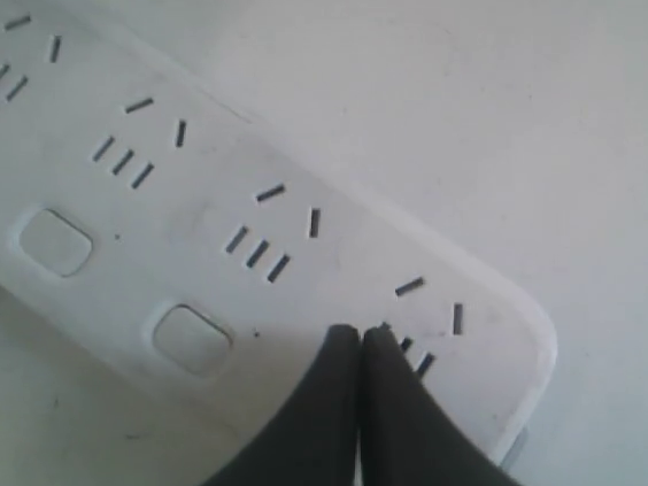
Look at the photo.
how much to nudge the hand left or right for the visible switches
Roughly is fine.

left: 0.05 m

Guess how far the visible switches is from the lens. Roughly is fine.

~0.15 m

